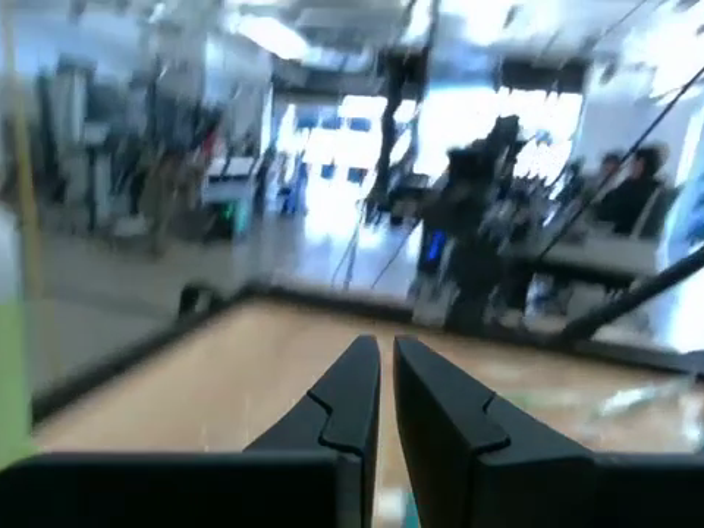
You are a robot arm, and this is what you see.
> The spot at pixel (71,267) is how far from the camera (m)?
Roughly 3.602 m
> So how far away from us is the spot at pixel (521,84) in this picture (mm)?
Roughly 3946 mm
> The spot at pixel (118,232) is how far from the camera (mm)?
Roughly 4480 mm
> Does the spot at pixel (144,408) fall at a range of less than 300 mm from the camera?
No
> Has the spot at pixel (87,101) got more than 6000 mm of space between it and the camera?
No
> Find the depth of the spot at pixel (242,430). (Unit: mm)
Roughly 434 mm
